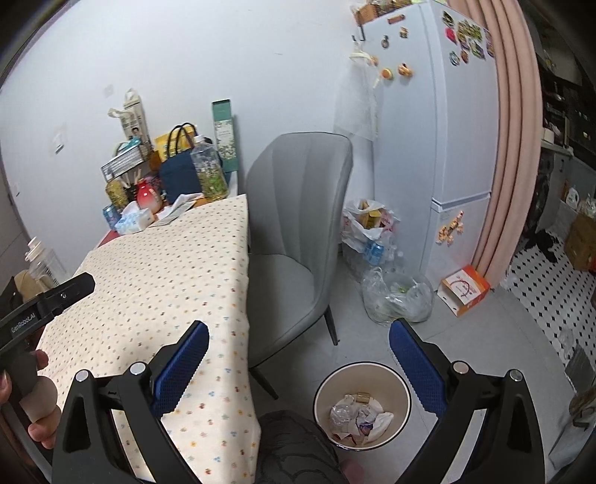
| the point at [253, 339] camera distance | 63.5 centimetres. |
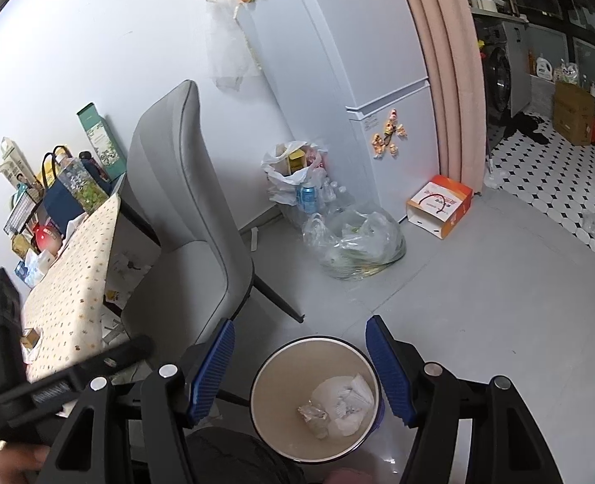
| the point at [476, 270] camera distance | 81.2 centimetres. |
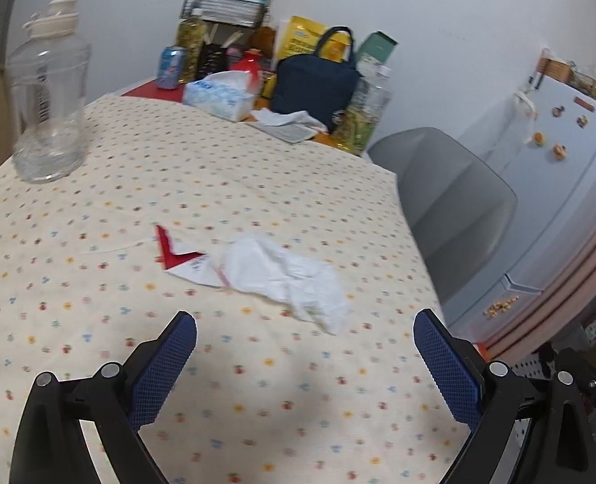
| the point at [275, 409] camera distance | 18.0 centimetres. |
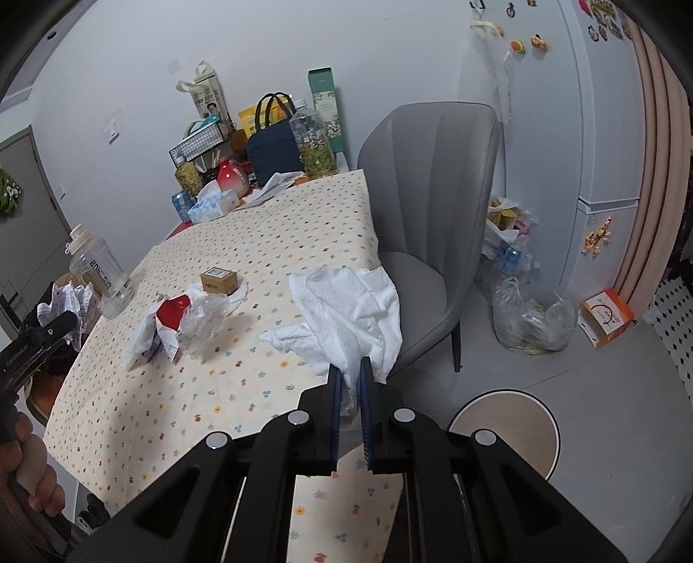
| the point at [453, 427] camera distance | 44.1 centimetres. |
